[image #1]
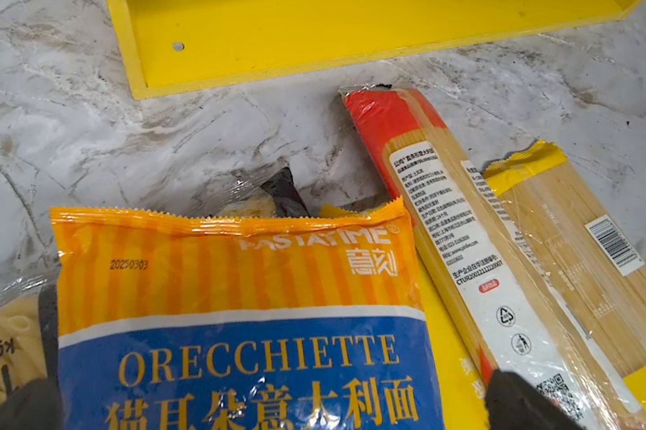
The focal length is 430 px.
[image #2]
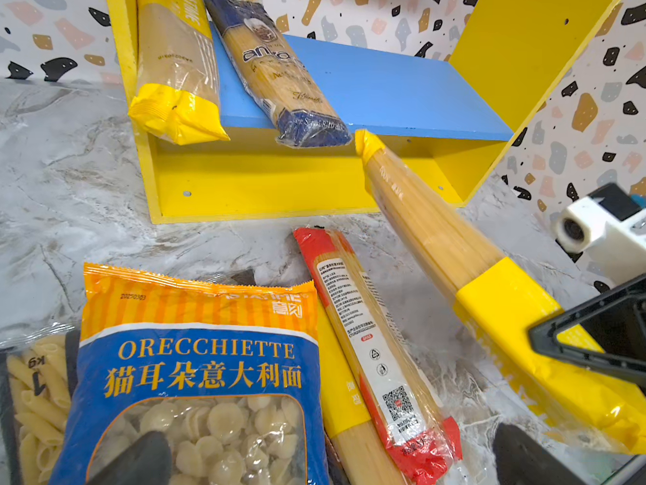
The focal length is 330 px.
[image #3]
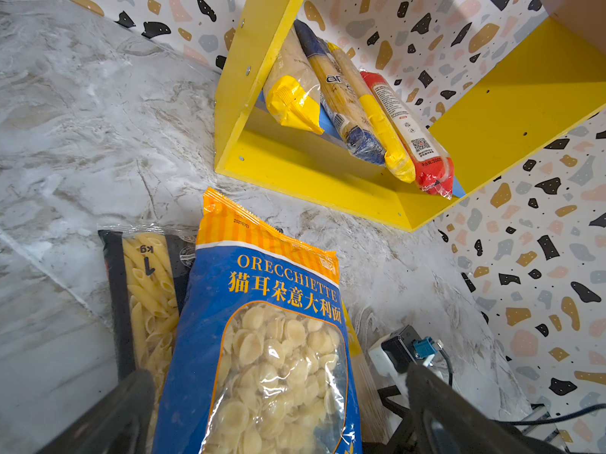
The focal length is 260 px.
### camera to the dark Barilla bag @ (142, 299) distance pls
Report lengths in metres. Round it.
~0.22 m.

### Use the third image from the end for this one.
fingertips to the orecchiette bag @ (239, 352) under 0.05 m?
No.

